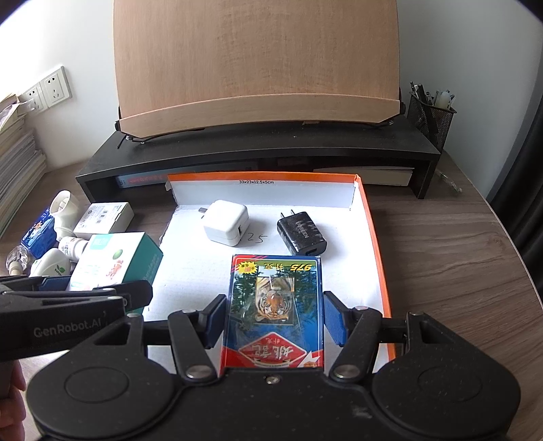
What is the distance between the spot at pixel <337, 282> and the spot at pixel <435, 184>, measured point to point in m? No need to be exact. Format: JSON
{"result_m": 0.25}
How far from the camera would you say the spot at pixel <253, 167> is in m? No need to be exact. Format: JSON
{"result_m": 0.29}
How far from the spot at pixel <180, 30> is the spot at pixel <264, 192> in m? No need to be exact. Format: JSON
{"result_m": 0.24}
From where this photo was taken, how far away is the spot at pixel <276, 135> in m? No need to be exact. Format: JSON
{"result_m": 0.28}
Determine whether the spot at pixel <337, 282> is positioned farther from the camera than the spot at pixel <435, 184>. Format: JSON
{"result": false}
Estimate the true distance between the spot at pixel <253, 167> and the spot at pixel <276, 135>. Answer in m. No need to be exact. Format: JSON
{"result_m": 0.05}
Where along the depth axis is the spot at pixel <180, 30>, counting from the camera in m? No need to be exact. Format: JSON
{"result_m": 0.22}
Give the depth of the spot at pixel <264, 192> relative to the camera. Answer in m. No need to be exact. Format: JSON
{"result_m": 0.29}
